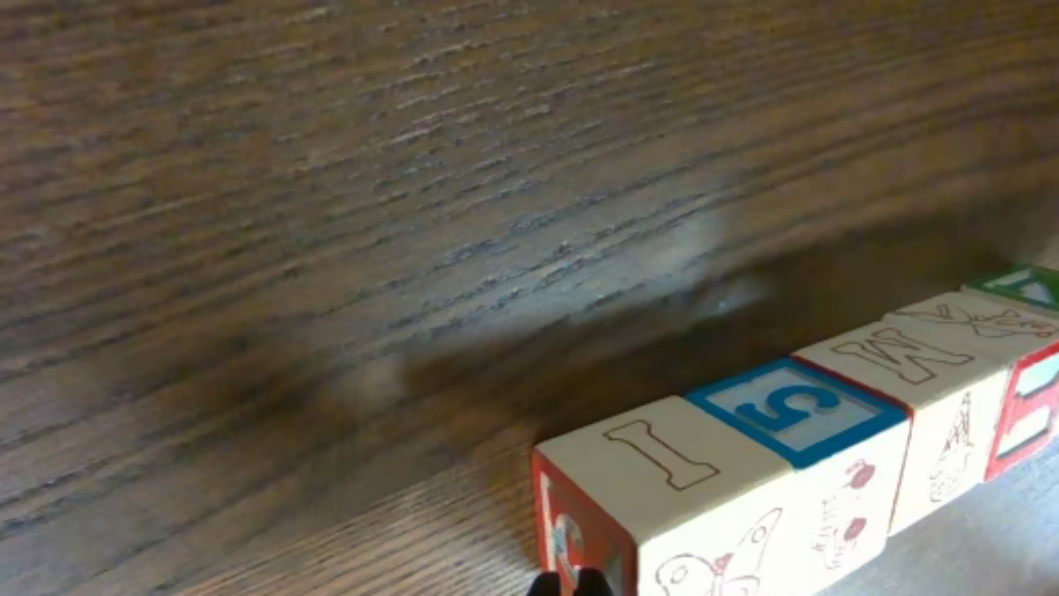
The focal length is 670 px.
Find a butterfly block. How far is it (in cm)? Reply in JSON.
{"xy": [904, 361], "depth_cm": 13.3}
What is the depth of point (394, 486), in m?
0.100
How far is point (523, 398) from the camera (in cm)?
10.7
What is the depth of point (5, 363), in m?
0.070
